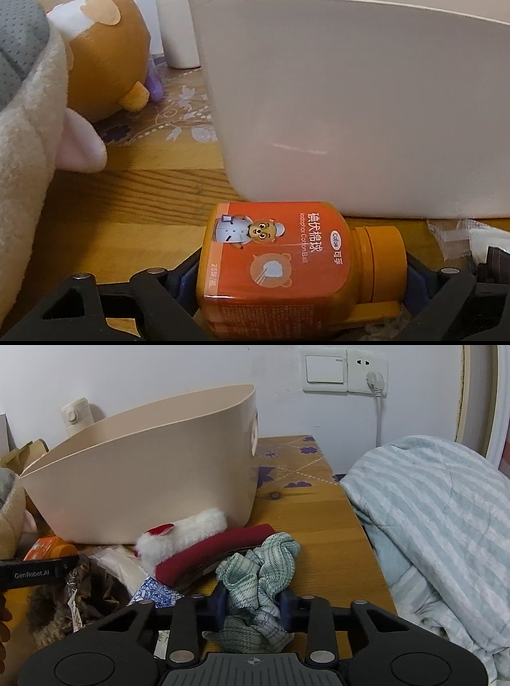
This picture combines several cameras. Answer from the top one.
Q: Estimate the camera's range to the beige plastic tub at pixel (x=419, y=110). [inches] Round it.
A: Approx. 5in.
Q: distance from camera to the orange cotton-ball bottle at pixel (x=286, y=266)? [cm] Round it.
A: Approx. 11cm.
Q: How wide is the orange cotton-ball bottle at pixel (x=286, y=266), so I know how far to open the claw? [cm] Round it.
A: Approx. 5cm.
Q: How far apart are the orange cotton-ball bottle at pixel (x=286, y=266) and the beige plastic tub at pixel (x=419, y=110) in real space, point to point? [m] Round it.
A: Approx. 0.08m.
